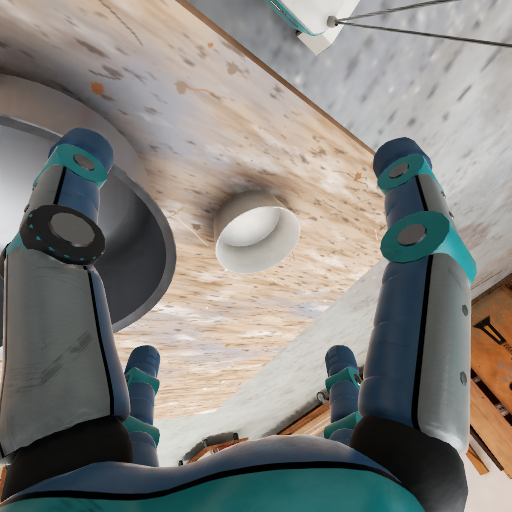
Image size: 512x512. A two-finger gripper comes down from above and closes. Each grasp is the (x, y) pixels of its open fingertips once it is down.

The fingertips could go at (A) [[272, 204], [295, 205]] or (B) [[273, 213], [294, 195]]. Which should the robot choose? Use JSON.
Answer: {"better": "B", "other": "slips"}

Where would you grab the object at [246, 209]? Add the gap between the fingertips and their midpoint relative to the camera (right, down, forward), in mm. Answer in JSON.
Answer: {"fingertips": [[203, 257], [239, 243]], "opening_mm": 55, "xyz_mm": [-49, -7, 411]}

